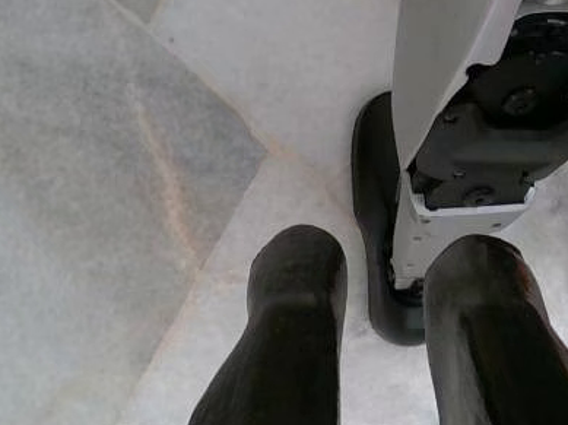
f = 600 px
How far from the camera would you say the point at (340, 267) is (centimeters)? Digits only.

10.1

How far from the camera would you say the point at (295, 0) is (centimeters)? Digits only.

49.4

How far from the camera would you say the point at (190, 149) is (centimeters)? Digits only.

49.3

